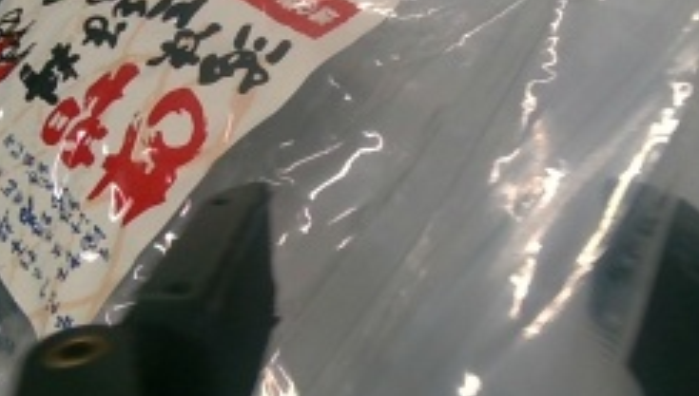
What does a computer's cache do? It keeps frequently used data close at hand so that it can be accessed faster.
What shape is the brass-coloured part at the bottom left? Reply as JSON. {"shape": "ring"}
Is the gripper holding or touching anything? It seems to be right up against the plastic packaging, but it isn't clear whether it is gripping it.
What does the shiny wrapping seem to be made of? Clear plastic
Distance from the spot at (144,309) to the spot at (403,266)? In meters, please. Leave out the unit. 0.037
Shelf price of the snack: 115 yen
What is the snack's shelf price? 115 yen
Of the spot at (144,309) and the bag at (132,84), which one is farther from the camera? bag at (132,84)
